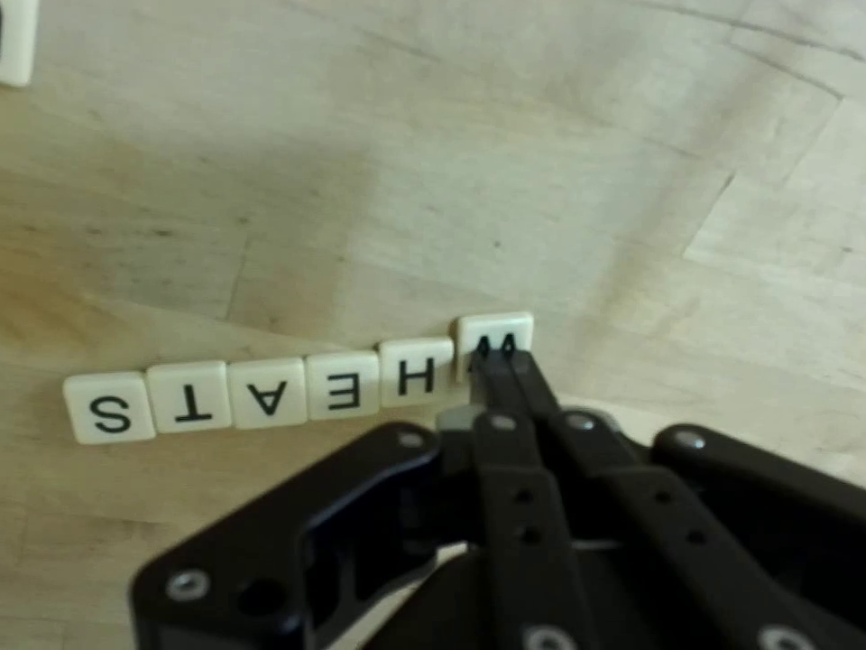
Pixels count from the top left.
1. If you had to point to where the whitish block at pixel (107, 400) is, would you point left or right of centre?
A) right B) left
B
2. Seen from the reverse side of a transparent slide of this photo, which side of the whitish block at pixel (107, 400) is the pale block at pixel (268, 382) on: right or left?
A) left B) right
A
3. Which way, left or right, should you tell someone standing behind the camera and facing the same way to turn so the pale block at pixel (268, 382) is straight ahead?
A) left B) right
A
